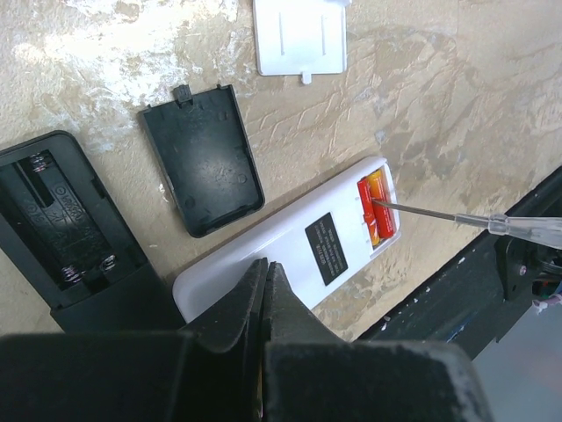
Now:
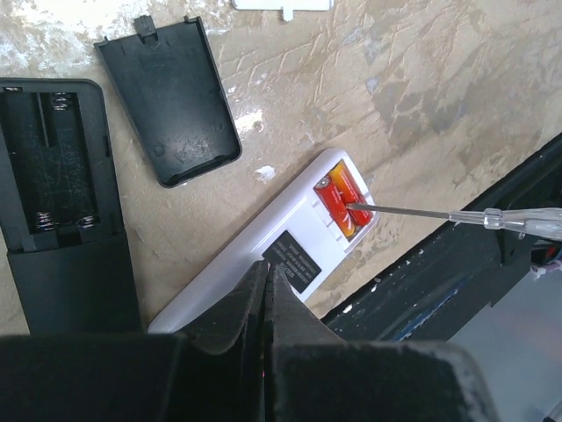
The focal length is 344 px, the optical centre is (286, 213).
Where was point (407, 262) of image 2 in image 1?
[415, 300]
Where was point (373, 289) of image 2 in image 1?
[383, 328]
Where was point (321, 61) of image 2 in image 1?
[335, 117]
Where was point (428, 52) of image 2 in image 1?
[429, 105]
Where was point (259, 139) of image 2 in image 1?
[279, 189]
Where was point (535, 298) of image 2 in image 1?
[538, 332]
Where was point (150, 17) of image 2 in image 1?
[187, 85]
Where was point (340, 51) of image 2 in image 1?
[351, 107]
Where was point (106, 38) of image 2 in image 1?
[149, 105]
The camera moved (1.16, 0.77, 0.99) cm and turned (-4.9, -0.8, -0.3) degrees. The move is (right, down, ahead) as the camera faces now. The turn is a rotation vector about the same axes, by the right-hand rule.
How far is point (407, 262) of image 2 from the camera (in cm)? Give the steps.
Same point in image 1: (415, 300)
Lens distortion: small
Corrected for the turn = (415, 300) rotated by (4.9, 0.8, 0.3) degrees = (418, 270)
Shift in x = 418 - 407 = 11 px
Pixels from centre = 418 - 286 = 132 px
Depth = (focal length * move right - pixels from centre * move ahead) / shift = (344 * 1.16 - 132 * 0.99) / 11 = (399.04 - 130.68) / 11 = 268.36 / 11 = 24.4 cm
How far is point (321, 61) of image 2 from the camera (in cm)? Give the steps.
Same point in image 1: (335, 117)
Lens distortion: small
Corrected for the turn = (335, 117) rotated by (4.9, 0.8, 0.3) degrees = (342, 84)
Shift in y = 84 - 61 = 23 px
Pixels from centre = 84 - 213 = -129 px
Depth = (focal length * move down - pixels from centre * move ahead) / shift = (344 * 0.77 - (-129) * 0.99) / 23 = (264.88 - (-127.71)) / 23 = 392.59 / 23 = 17.1 cm
